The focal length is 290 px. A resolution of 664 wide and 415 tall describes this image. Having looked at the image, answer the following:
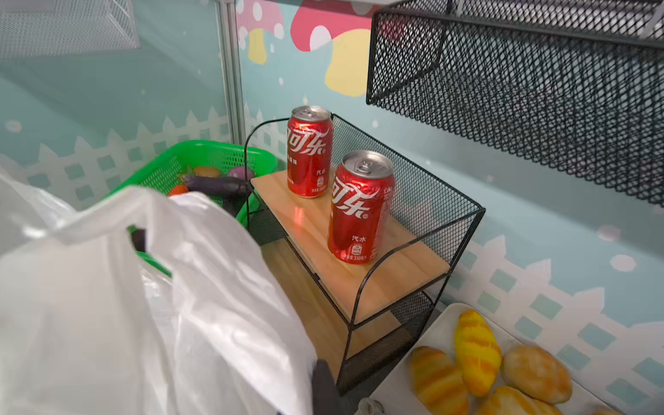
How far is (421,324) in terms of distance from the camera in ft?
1.399

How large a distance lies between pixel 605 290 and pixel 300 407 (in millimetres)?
474

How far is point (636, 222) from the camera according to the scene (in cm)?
34.8

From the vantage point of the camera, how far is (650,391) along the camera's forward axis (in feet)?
1.290

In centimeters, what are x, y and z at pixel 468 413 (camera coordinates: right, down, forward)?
(17.3, 24.8, 38.3)

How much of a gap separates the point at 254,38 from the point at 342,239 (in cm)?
56.1

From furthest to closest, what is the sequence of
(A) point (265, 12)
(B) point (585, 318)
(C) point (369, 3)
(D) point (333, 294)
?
(A) point (265, 12) > (C) point (369, 3) > (B) point (585, 318) > (D) point (333, 294)

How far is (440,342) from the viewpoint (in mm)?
467

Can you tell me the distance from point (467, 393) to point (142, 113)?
30.85 inches

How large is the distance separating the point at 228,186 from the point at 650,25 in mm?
622

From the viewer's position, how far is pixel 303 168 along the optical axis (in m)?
0.415

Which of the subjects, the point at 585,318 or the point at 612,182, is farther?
the point at 585,318

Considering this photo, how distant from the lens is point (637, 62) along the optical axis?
18.2cm

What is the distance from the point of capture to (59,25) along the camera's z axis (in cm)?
39.0

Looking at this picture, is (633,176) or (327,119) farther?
(327,119)

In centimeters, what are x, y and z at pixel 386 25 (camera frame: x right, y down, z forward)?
(4.7, -15.3, 27.1)

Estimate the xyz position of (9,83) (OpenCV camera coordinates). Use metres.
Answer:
(-0.557, -0.199, 0.469)

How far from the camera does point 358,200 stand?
29.6 centimetres

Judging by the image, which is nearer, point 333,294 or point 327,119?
point 333,294

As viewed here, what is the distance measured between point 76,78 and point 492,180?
751 millimetres

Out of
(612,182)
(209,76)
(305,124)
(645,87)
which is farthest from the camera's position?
(209,76)

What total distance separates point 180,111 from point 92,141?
198mm

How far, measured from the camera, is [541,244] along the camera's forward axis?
42.0cm
